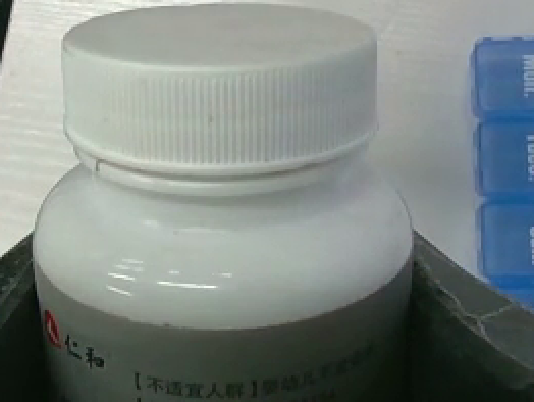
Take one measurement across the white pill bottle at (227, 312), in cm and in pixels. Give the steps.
Actual size ≈ 4.4 cm
Endpoints: (41, 312), (404, 312)
Size in the image = 404 - 41 = 363 px
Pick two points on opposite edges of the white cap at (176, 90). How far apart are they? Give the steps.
Actual size ≈ 3.5 cm
Endpoints: (66, 90), (374, 90)
Size in the image = 374 - 66 = 308 px
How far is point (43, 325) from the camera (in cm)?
9.8
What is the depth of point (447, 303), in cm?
9.7
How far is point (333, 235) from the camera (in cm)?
8.8
